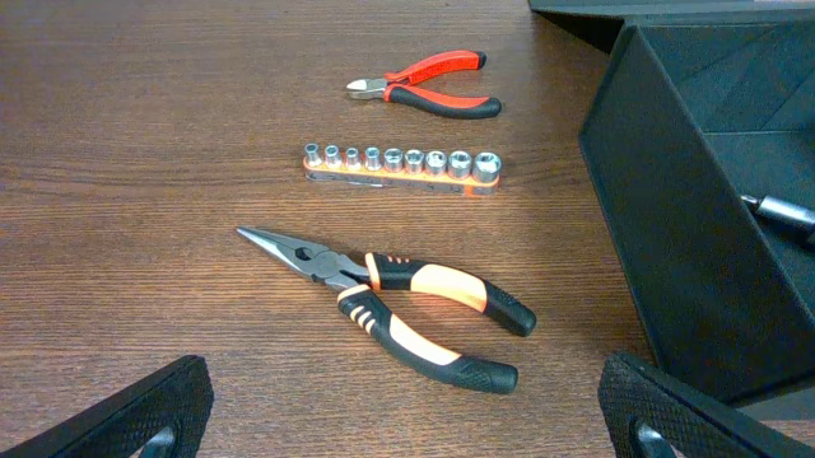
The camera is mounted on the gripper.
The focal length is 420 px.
the pliers at (389, 272) distance from fingertips (cm): 12
